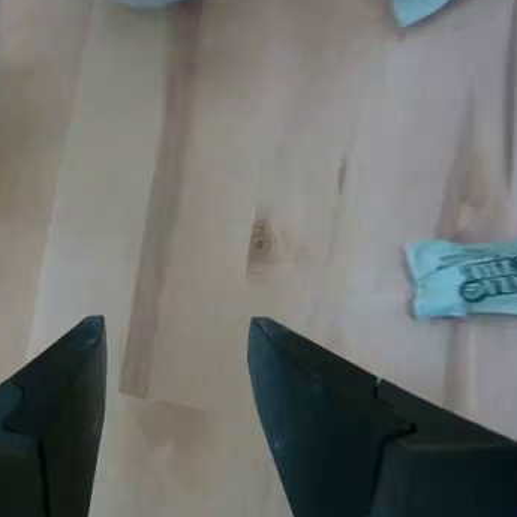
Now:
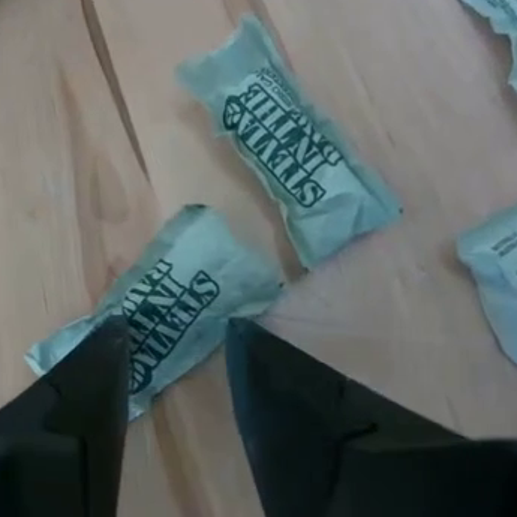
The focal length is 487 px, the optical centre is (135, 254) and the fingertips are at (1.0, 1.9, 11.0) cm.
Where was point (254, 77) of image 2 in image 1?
out of view
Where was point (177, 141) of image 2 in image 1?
out of view
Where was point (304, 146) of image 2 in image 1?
out of view
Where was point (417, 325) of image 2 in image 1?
out of view
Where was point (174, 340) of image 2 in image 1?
out of view
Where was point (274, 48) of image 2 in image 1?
out of view
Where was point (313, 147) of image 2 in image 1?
out of view
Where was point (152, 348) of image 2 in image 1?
[499, 284]
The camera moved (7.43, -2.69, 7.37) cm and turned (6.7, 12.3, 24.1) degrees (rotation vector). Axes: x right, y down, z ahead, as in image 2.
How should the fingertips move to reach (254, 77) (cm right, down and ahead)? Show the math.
Match in image 1: out of view, so can't triangulate
Depth by eye ~ 11.3 cm
Right of the camera = (x - centre x) * depth / focal length = (254 - 135) * 11.3 / 487 = 2.8 cm
Down from the camera = (y - centre y) * depth / focal length = (77 - 254) * 11.3 / 487 = -4.1 cm
Offset = (right, down, depth) - fingertips = (2.8, -4.1, 11.3) - (1.0, 1.9, 11.0) = (1.8, -6.0, 0.3) cm
Between the fingers? no
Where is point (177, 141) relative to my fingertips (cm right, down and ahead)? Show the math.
Match in image 1: out of view, so can't triangulate
Depth by eye ~ 12.4 cm
Right of the camera = (x - centre x) * depth / focal length = (177 - 135) * 12.4 / 487 = 1.1 cm
Down from the camera = (y - centre y) * depth / focal length = (141 - 254) * 12.4 / 487 = -2.9 cm
Offset = (right, down, depth) - fingertips = (1.1, -2.9, 12.4) - (1.0, 1.9, 11.0) = (0.1, -4.8, 1.4) cm
Between the fingers? no
